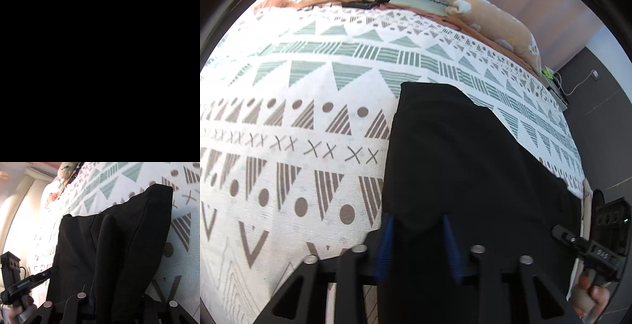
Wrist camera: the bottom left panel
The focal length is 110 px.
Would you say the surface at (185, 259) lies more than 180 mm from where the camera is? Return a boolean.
False

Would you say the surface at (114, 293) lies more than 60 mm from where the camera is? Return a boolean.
True

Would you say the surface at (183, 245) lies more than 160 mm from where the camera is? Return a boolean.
False

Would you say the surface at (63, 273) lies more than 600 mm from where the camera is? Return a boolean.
False

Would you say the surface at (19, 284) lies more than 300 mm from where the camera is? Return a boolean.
False

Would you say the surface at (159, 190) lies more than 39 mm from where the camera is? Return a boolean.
True

